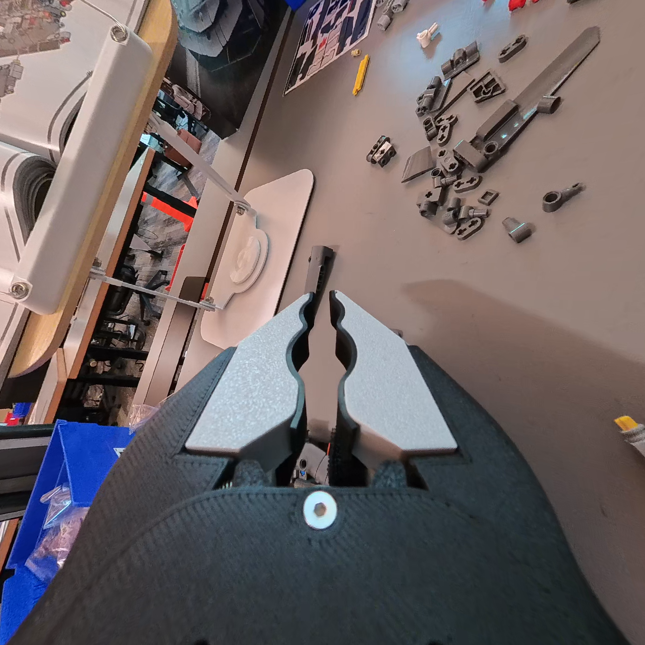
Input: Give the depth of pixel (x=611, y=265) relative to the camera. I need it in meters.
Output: 0.122
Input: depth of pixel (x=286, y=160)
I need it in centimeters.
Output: 35.5
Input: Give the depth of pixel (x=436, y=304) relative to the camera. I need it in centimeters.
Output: 17.2
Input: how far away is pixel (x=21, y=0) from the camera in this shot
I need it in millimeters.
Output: 199
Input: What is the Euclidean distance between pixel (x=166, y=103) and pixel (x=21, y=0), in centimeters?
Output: 374.6
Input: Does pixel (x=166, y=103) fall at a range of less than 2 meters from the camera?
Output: nope
